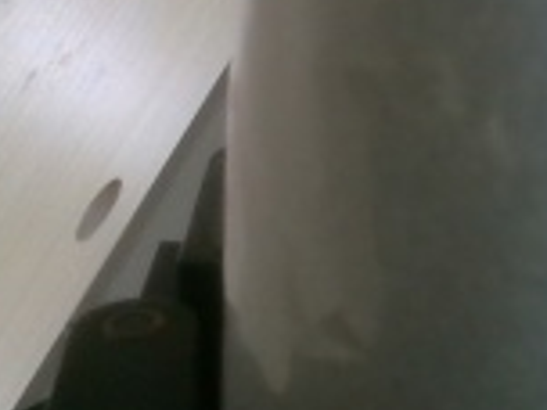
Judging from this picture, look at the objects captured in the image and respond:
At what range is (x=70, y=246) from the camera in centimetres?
53.0

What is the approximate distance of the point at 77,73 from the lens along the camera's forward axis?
40.8 cm

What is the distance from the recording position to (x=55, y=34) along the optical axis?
0.362 m

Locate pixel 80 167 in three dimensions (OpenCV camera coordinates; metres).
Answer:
(-0.117, -0.024, 0.483)

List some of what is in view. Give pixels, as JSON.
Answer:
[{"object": "bag", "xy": [480, 163]}]

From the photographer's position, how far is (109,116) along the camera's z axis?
482mm

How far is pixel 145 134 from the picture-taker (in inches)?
21.18

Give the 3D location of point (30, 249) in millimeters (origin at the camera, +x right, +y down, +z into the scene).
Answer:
(-146, 26, 481)

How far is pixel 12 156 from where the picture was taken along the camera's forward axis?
0.394m

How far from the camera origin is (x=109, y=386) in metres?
0.071

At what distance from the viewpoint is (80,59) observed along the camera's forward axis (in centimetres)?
40.0
